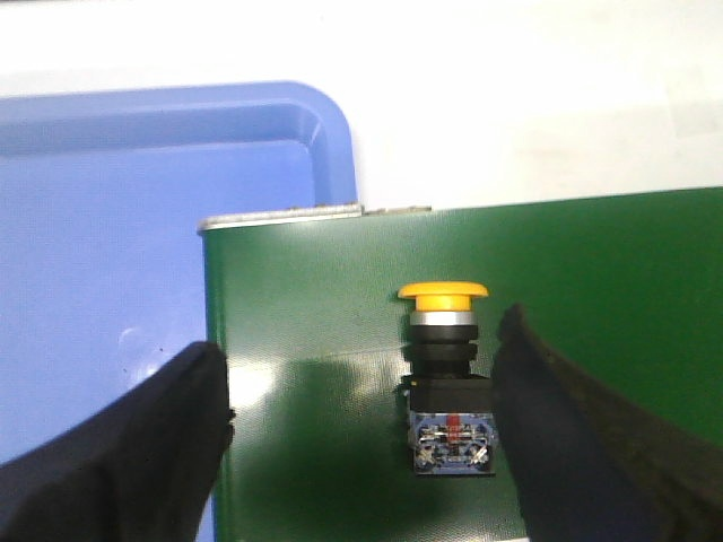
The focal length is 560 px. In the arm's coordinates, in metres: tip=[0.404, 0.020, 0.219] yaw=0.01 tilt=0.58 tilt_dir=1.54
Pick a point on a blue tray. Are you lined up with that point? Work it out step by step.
Blue tray: at (111, 175)
Where the gripper would land: (343, 389)
Offset right in the image: about -0.138 m
Offset up in the image: about 0.116 m
Image right, in the arm's axes = (cos(yaw), sin(yaw)) = (cos(0.01), sin(0.01)) = (1.000, 0.010)
Image up, in the arm's axes = (-sin(yaw), cos(yaw)) = (-0.010, 1.000)
Move = offset right * image right + offset up * image up = -0.138 * (1.000, 0.010) + 0.116 * (-0.010, 1.000) = (-0.139, 0.115) m
Target = tip + move = (0.404, 0.020) + (-0.139, 0.115) = (0.265, 0.135) m
Distance to move = sqrt((-0.139)^2 + 0.115^2) = 0.180 m
Lined up (within 0.02 m)? 0.180 >= 0.02, so no
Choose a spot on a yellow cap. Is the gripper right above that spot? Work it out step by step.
Yellow cap: at (435, 296)
Where the gripper would land: (343, 389)
Offset right in the image: about 0.036 m
Offset up in the image: about 0.039 m
Image right, in the arm's axes = (cos(yaw), sin(yaw)) = (cos(0.01), sin(0.01)) = (1.000, 0.010)
Image up, in the arm's axes = (-sin(yaw), cos(yaw)) = (-0.010, 1.000)
Move = offset right * image right + offset up * image up = 0.036 * (1.000, 0.010) + 0.039 * (-0.010, 1.000) = (0.036, 0.039) m
Target = tip + move = (0.404, 0.020) + (0.036, 0.039) = (0.440, 0.059) m
Distance to move = sqrt(0.036^2 + 0.039^2) = 0.053 m
Lined up (within 0.02 m)? 0.053 >= 0.02, so no
